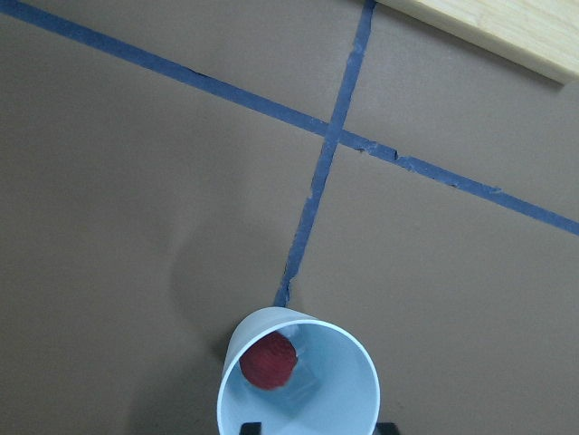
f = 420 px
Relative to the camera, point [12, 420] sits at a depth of 239 mm.
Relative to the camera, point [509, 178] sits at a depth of 316 mm.
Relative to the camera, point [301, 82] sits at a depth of 278 mm.
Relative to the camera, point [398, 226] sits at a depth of 295 mm.
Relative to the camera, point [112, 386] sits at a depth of 251 mm.
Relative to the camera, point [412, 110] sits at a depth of 297 mm.
